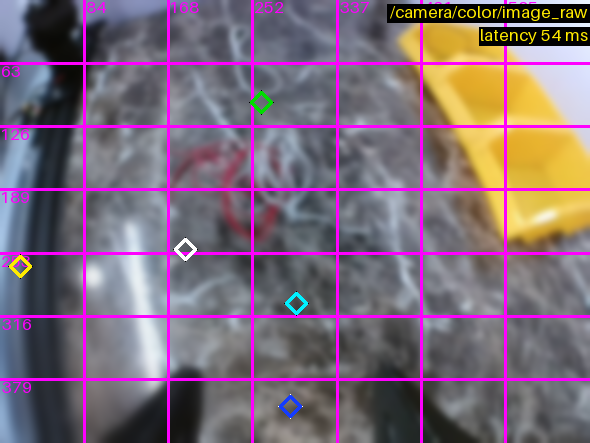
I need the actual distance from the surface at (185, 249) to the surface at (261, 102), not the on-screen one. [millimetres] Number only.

212

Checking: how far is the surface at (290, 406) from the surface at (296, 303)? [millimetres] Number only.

88

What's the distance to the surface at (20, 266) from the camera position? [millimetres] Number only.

260

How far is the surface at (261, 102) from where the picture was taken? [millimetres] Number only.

382

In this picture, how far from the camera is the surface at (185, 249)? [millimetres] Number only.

283

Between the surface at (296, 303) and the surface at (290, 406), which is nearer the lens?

surface at (290, 406)

